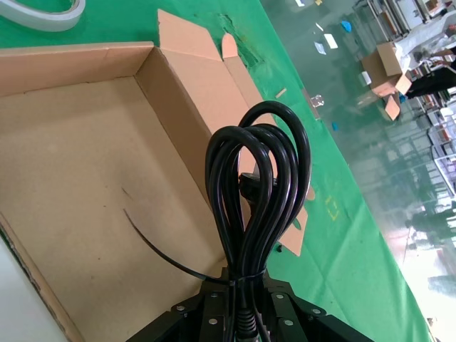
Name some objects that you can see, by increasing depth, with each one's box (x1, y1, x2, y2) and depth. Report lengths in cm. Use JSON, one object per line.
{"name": "white tape roll", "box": [0, 0, 86, 31], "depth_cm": 23.9}
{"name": "open cardboard box", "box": [0, 11, 261, 342], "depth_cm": 25.7}
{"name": "white paper scrap", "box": [324, 33, 338, 49], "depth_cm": 348.4}
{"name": "open cardboard box", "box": [361, 43, 411, 120], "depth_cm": 368.1}
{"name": "blue plastic scrap", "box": [341, 21, 352, 33], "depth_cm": 418.7}

